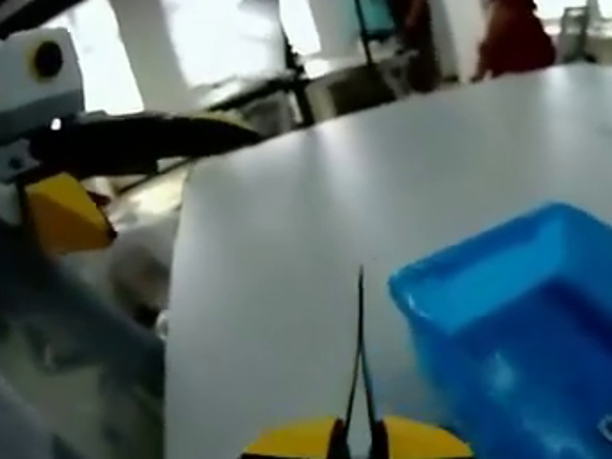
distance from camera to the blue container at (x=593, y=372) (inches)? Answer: around 5.5 inches
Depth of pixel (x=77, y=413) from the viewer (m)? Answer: around 0.184 metres
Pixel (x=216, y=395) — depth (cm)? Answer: around 21.7 centimetres
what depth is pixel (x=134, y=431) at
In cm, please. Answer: around 20.7 centimetres
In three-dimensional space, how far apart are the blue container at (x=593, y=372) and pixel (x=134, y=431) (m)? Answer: around 0.276 metres
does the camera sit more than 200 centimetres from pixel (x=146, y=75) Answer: yes
